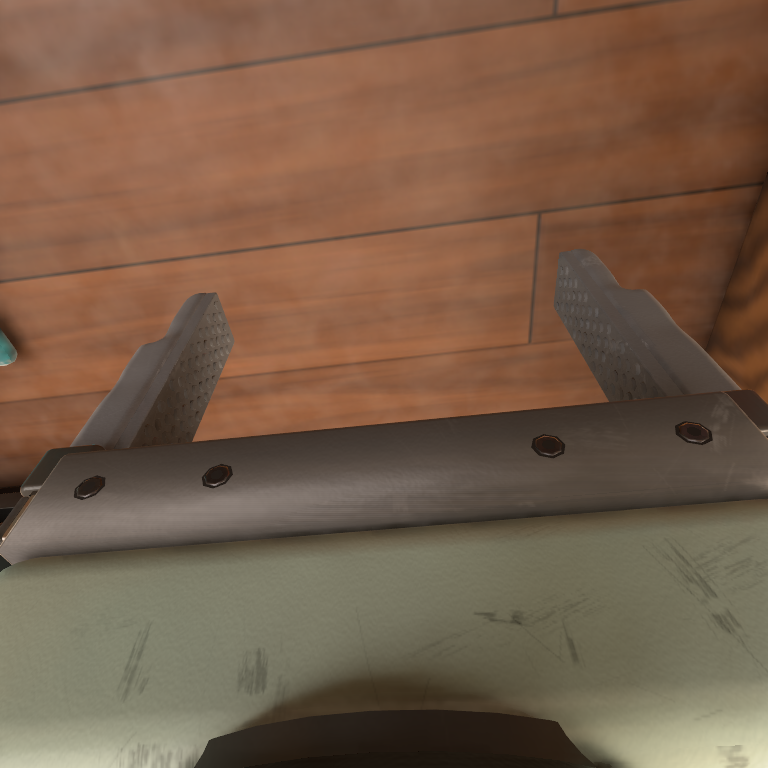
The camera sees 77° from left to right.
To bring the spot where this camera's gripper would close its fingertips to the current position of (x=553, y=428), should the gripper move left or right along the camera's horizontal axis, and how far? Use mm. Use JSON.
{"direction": "right", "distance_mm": 25}

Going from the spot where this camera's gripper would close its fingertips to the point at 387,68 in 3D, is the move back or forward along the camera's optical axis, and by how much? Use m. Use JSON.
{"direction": "forward", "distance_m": 0.172}

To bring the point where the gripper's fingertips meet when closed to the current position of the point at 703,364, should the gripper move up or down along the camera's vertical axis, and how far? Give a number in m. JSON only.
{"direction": "down", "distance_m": 0.025}

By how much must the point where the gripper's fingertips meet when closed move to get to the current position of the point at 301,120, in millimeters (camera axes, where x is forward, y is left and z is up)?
(191, 62, 164)

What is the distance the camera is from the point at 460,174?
0.378 metres

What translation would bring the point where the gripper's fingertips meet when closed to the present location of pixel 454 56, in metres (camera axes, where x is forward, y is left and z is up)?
(0.168, -0.047, 0.196)

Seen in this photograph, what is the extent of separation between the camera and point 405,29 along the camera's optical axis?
32.0cm

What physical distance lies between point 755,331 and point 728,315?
3.7cm

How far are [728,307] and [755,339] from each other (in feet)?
0.144

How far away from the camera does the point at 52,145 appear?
36.0 cm

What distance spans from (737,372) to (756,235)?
0.394 feet

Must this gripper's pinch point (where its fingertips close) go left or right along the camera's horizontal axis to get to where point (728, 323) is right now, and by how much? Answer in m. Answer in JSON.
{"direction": "right", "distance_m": 0.316}

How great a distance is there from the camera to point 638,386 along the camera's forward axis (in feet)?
0.344

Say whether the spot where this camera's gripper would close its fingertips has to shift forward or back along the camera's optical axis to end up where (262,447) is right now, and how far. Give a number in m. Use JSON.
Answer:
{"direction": "back", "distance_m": 0.083}

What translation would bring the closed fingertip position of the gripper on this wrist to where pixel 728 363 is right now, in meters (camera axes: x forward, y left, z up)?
(0.287, -0.320, -0.009)

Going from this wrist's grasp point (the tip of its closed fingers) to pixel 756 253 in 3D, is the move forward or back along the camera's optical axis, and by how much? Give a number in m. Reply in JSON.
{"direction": "forward", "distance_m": 0.237}

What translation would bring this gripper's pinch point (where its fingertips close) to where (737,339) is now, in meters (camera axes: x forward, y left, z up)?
(0.271, -0.317, 0.011)

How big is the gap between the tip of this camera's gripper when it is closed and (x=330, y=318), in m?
0.301

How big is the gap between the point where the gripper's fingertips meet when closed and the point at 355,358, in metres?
0.326

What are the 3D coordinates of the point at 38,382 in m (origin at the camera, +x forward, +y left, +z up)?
(0.497, 0.357, 0.002)
